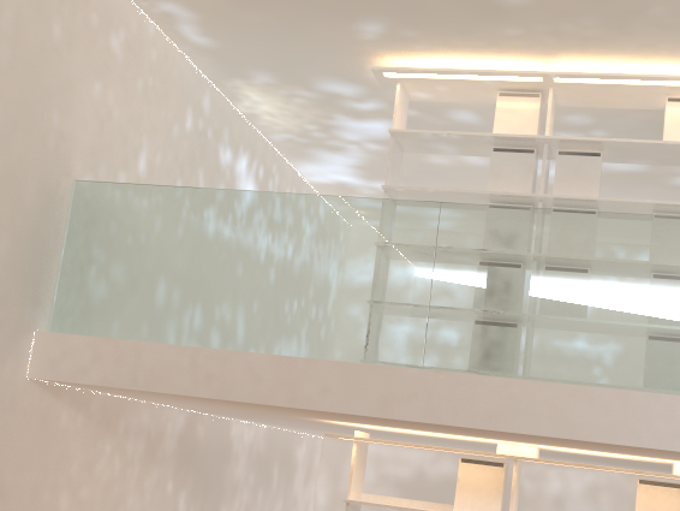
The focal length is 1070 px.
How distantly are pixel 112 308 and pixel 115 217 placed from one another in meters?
0.45

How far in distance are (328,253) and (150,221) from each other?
2.95 feet

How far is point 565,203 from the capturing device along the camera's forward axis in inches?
229

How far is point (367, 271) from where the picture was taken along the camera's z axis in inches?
188

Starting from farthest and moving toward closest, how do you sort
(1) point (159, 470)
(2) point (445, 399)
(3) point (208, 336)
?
(1) point (159, 470) > (3) point (208, 336) > (2) point (445, 399)

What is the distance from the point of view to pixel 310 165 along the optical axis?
847 centimetres

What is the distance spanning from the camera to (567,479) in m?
9.41

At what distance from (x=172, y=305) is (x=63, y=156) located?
911mm

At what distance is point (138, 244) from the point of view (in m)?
5.09

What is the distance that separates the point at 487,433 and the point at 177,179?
2.68m

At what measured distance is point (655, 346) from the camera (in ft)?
14.5

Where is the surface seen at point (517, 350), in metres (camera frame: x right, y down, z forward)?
(0.76, 0.41, 4.55)

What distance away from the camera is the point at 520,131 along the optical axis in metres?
5.95

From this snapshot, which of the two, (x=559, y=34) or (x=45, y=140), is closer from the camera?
(x=45, y=140)

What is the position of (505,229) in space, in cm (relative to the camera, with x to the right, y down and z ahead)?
(73, -12, 468)

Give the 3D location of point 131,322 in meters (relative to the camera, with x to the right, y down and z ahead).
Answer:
(-0.98, 0.32, 5.02)

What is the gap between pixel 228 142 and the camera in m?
7.21

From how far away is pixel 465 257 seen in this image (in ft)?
15.4

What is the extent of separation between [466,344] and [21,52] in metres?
2.35

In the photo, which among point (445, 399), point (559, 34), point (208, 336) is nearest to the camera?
point (445, 399)

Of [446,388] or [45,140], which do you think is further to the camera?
[45,140]

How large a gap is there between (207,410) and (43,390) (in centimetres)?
150

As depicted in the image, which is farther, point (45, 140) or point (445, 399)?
point (45, 140)
